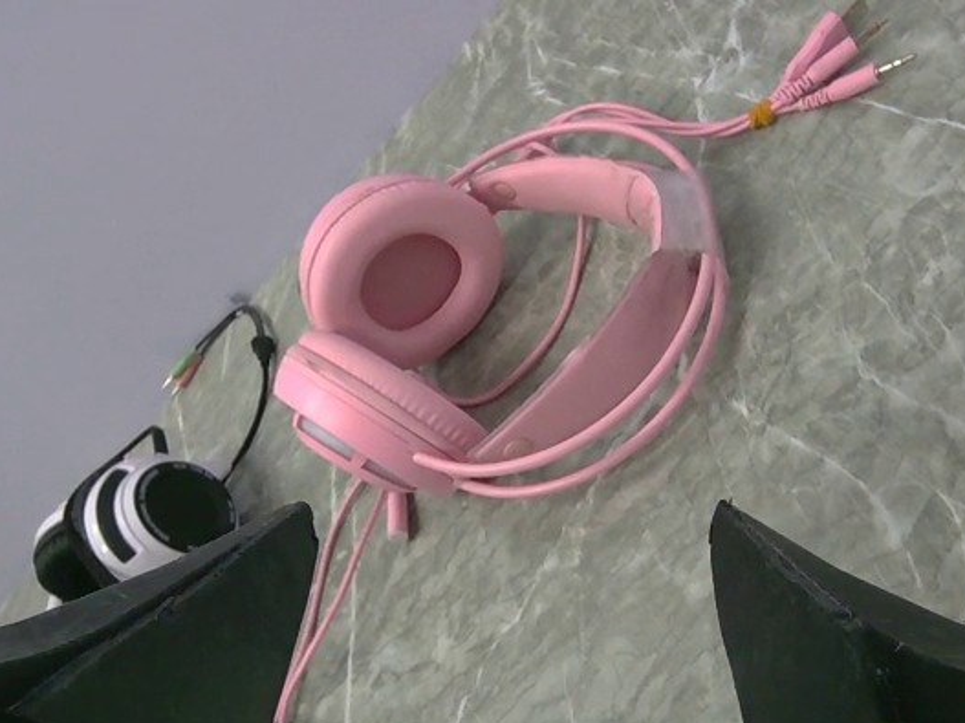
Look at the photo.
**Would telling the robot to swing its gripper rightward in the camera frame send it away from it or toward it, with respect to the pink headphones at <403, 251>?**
away from it

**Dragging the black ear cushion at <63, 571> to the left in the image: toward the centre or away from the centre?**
away from the centre

